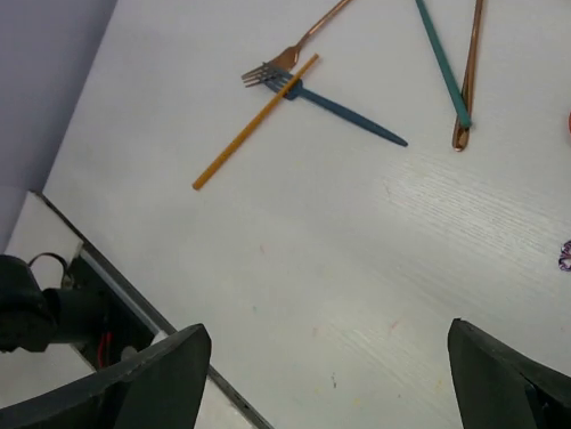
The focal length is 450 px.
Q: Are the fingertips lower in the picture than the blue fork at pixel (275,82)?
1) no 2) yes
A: 2
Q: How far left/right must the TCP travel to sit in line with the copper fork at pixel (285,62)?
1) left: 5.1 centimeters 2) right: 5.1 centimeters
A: 1
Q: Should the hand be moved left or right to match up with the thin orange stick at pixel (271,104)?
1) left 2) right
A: 1
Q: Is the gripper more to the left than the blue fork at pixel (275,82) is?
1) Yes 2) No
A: 2
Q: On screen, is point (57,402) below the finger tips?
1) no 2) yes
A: 2
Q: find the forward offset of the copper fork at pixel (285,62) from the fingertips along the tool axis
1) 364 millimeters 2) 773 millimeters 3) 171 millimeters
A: 1
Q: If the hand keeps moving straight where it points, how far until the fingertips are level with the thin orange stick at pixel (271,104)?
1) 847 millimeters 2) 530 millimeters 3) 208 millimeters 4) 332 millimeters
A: 4
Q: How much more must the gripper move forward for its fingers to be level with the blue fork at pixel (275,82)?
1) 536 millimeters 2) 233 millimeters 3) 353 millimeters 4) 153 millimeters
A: 3
